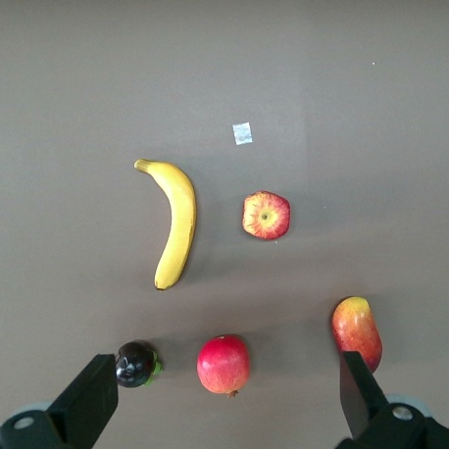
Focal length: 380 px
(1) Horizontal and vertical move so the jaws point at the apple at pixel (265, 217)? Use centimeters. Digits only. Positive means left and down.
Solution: -2.3, -3.3
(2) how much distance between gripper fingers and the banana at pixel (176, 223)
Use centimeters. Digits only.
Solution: 38.5
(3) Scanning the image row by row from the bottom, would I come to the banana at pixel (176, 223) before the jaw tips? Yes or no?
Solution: no
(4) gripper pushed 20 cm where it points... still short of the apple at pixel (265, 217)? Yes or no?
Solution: yes
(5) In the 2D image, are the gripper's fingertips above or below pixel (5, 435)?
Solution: above
